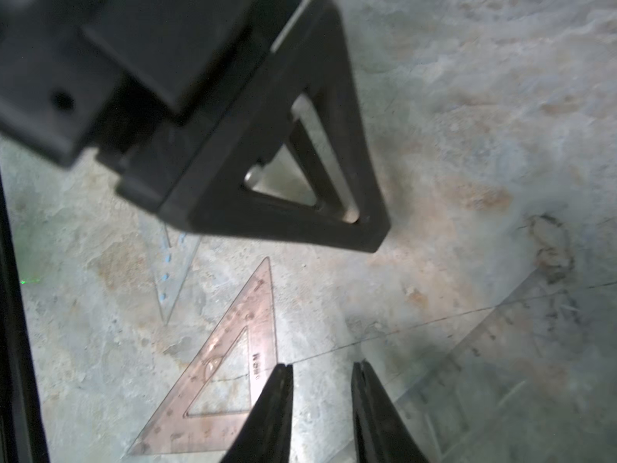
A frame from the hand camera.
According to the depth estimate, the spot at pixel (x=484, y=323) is 118 mm from the camera.
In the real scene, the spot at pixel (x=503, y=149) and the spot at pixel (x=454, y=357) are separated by 103 mm, point to point.
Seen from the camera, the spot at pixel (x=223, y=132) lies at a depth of 61 mm.
